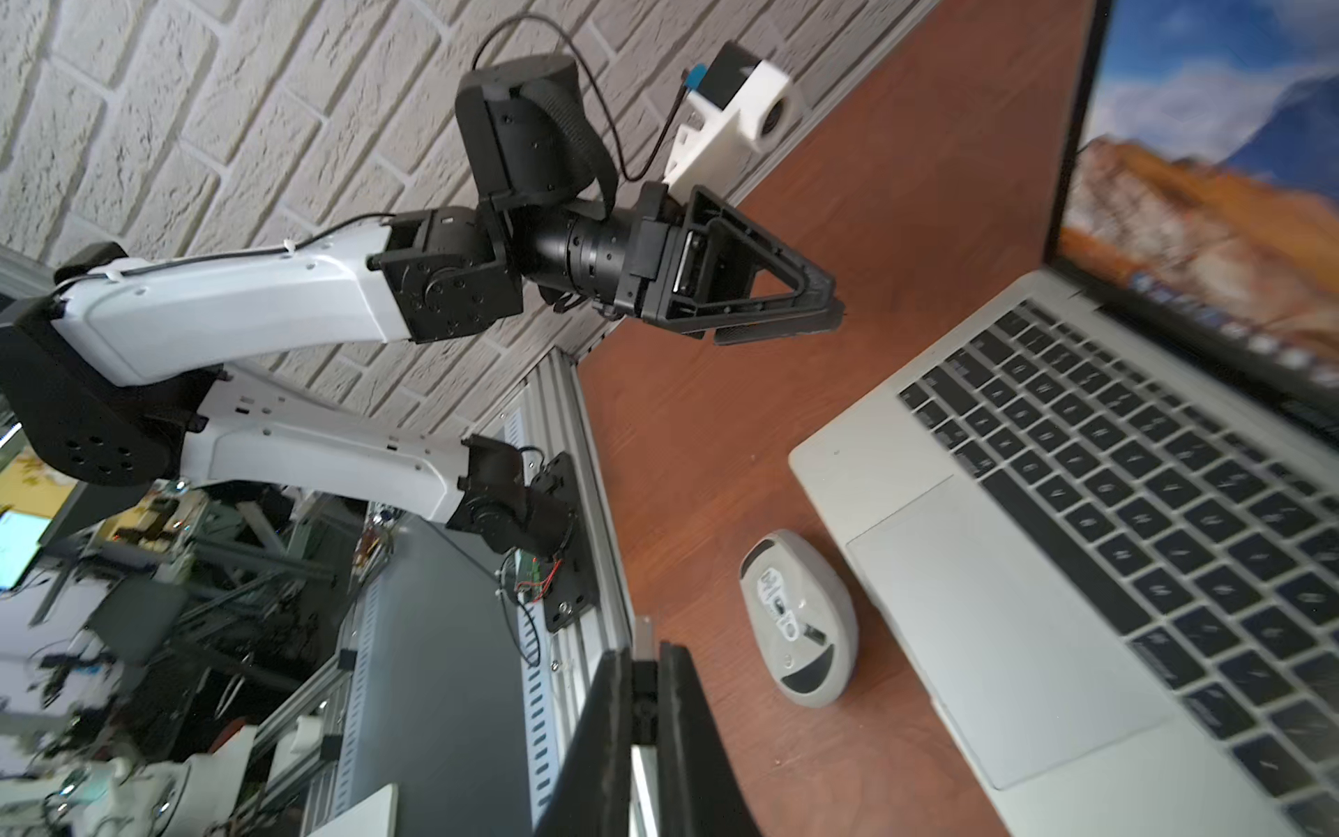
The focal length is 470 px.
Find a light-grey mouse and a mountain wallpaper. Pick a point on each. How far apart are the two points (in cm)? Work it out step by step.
Light-grey mouse: at (797, 600), depth ~ 29.8 cm
Mountain wallpaper: at (1201, 207), depth ~ 21.1 cm
Difference in the image plane ~ 25.1 cm
Depth difference = 29.8 - 21.1 = 8.7 cm
Total distance = sqrt(difference in the image plane**2 + depth difference**2) = sqrt(25.1**2 + 8.7**2) = 26.6 cm
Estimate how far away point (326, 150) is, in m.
0.518
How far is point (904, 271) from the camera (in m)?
0.395
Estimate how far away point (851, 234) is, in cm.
45.2
